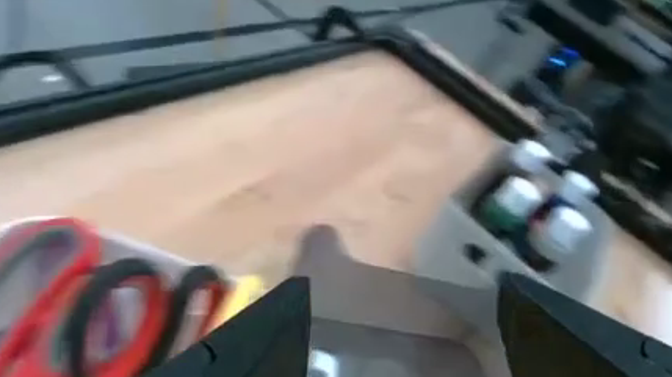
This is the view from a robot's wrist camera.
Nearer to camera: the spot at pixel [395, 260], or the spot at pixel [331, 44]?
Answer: The nearer one is the spot at pixel [395, 260].
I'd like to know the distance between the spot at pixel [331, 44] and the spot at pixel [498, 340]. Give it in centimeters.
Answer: That's roughly 46.0 centimeters.
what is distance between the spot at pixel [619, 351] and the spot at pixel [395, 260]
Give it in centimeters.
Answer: Roughly 37.8 centimeters in a straight line.
